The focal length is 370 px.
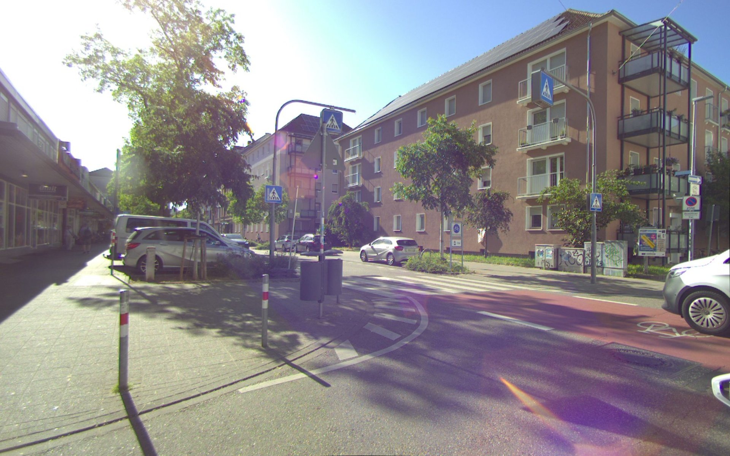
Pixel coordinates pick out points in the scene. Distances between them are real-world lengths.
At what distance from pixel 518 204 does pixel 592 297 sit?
1482 centimetres

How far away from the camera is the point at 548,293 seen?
31.9 feet

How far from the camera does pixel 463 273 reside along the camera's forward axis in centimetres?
1490

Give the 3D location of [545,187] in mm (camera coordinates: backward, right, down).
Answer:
(-17978, 8503, -1989)

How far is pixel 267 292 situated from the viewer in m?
8.57

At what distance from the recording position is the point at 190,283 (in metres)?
9.57

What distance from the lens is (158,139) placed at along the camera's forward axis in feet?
32.9

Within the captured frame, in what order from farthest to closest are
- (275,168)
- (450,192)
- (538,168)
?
(275,168), (538,168), (450,192)

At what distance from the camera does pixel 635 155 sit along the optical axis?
20.8m

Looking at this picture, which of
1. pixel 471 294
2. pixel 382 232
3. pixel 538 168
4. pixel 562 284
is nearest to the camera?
pixel 471 294

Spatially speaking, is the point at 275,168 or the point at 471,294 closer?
the point at 471,294

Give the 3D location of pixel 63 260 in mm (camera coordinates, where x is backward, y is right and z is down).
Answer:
(-14526, -11795, 1095)

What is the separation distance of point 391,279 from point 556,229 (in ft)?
44.4

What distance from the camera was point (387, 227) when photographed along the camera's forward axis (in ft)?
114

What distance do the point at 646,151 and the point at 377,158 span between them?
22.0 metres

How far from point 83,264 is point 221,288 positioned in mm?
7595

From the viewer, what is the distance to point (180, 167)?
11017mm

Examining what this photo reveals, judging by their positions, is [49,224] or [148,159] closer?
[148,159]

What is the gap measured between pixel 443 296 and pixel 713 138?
3081 centimetres

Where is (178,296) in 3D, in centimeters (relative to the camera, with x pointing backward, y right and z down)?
(-769, -388, 130)

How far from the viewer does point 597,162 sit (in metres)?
19.1

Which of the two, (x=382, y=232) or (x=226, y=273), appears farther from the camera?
(x=382, y=232)

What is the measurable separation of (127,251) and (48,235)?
60.2 ft
